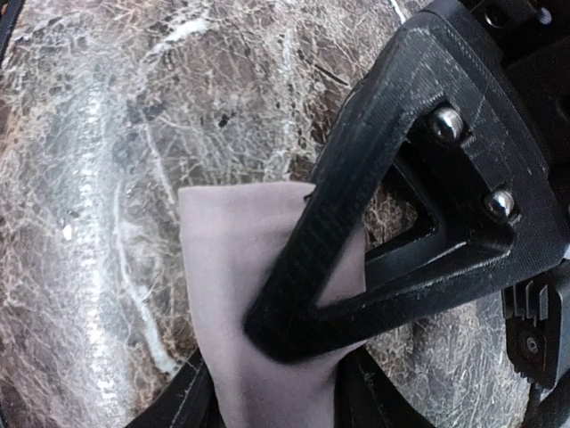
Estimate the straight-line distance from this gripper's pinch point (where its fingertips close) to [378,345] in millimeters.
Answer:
47

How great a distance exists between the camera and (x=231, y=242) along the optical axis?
0.07m

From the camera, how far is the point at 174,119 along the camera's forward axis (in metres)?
0.10

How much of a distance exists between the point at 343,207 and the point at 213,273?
34 mm

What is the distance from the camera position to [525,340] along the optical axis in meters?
0.09

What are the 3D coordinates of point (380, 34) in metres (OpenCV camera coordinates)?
(0.055, -0.094, 0.136)

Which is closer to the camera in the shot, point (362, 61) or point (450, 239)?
point (450, 239)

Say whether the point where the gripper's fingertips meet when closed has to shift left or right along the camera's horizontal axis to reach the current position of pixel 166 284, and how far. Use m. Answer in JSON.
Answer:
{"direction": "left", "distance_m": 0.036}

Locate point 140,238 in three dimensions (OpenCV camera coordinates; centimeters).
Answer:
(-4.5, 0.8, 9.3)

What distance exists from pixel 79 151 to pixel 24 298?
5.5cm

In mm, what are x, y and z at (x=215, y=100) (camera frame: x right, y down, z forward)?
(-22, -42, 106)

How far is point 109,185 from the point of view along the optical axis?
0.300ft

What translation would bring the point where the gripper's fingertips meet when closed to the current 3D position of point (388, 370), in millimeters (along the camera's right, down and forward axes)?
(48, 16, 21)

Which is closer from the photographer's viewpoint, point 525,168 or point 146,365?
point 525,168

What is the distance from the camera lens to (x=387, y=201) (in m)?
0.12

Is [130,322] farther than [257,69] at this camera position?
No

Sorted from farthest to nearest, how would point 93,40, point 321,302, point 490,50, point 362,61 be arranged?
point 362,61
point 93,40
point 321,302
point 490,50

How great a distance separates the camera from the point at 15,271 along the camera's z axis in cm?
7.7

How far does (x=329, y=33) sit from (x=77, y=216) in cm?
13.1

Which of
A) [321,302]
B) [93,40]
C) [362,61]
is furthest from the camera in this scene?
[362,61]

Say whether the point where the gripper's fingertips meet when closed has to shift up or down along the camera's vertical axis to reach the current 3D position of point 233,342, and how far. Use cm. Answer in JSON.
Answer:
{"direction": "up", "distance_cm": 2.0}

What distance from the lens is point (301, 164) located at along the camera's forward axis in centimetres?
11.3

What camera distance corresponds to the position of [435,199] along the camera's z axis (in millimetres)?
75

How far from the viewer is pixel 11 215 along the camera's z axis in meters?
0.08

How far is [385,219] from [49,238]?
128 millimetres

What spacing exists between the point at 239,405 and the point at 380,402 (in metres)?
0.04

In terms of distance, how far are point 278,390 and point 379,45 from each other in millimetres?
156
